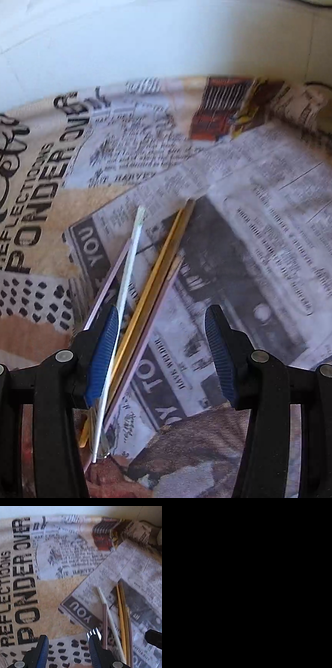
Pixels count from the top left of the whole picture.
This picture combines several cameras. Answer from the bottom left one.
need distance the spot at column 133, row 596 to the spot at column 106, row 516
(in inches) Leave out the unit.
9.6
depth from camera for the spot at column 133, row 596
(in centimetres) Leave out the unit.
27.0
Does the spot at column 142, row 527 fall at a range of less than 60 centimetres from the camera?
Yes.
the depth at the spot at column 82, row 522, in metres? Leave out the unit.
0.331
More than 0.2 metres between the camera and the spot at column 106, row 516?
Yes.
